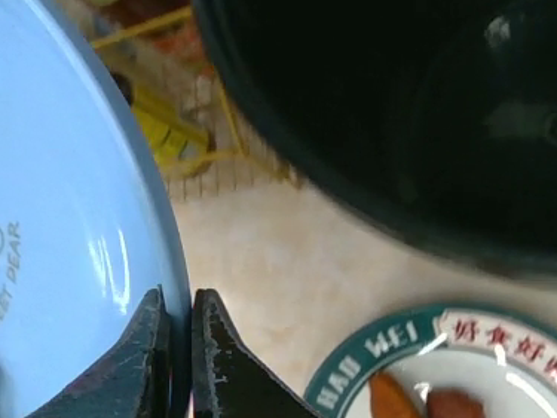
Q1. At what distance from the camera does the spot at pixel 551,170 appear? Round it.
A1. 40 cm

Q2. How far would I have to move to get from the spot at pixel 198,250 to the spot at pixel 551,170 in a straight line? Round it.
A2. 24 cm

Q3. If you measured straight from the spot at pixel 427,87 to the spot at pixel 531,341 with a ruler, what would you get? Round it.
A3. 16 cm

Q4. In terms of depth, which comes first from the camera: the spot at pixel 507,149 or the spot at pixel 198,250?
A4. The spot at pixel 507,149

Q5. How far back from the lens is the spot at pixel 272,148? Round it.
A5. 18 cm

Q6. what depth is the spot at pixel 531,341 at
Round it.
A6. 38 cm

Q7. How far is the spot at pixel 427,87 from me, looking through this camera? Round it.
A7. 42 cm

